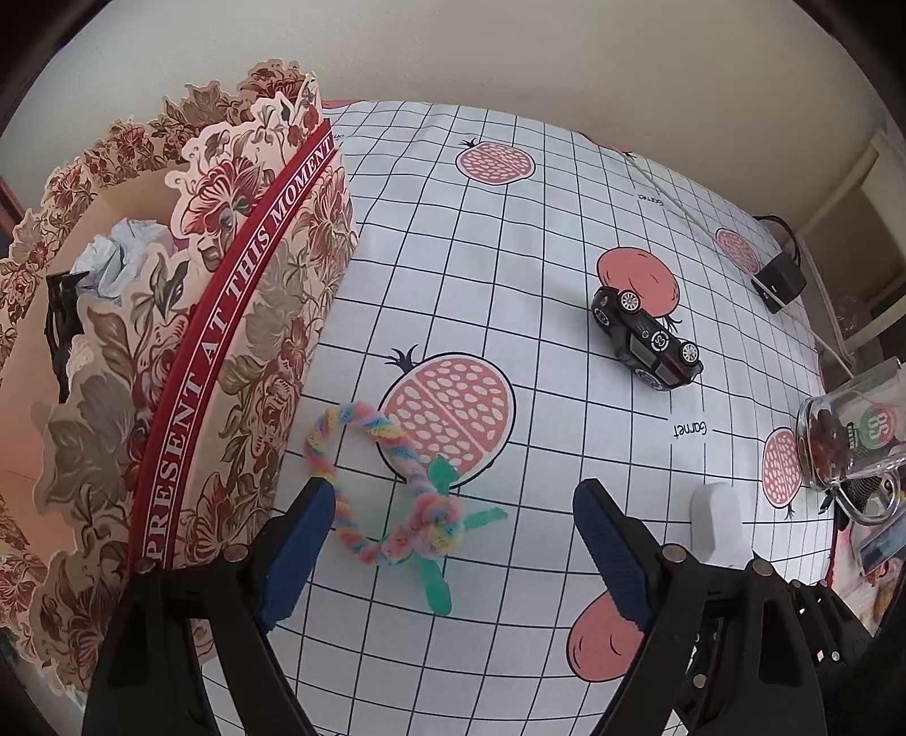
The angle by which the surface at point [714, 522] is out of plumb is 89 deg.
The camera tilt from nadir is 23 deg.
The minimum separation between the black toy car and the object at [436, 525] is 9.8 cm.
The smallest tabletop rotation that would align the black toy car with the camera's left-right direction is 39 deg.
